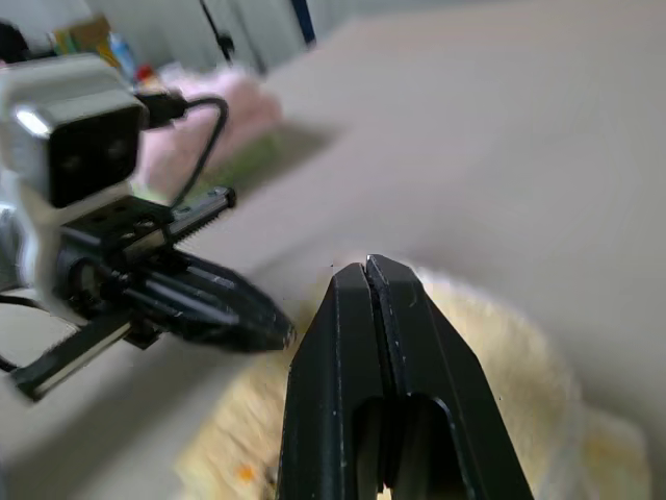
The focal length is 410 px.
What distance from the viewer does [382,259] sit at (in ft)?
0.296

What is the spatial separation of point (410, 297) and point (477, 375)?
0.018 metres

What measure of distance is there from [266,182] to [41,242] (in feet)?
0.872

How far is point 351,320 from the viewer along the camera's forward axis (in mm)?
69

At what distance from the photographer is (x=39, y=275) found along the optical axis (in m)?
0.170

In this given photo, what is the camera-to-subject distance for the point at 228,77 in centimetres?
39.1

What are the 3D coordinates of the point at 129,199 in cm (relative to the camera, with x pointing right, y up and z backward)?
(-9.1, 2.2, -18.6)

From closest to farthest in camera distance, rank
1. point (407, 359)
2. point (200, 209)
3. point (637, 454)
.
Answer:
point (407, 359) → point (637, 454) → point (200, 209)

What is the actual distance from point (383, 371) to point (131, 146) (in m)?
0.153

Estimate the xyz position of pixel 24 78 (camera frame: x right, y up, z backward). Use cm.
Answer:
(-10.4, 5.8, -13.9)

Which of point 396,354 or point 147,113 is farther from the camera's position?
point 147,113

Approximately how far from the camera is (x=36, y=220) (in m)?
0.161

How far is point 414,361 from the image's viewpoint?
0.063 m

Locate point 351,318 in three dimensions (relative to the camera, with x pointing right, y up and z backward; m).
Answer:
(0.004, -0.012, -0.070)

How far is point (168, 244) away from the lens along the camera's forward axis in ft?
0.592

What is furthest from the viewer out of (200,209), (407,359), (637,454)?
(200,209)

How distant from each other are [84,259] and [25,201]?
30mm

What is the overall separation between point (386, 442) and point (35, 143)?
0.485 ft

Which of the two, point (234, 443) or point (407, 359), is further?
point (234, 443)

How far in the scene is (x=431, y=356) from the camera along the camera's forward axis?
6.4 cm

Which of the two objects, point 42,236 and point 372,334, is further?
point 42,236

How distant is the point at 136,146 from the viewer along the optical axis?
17.4 cm
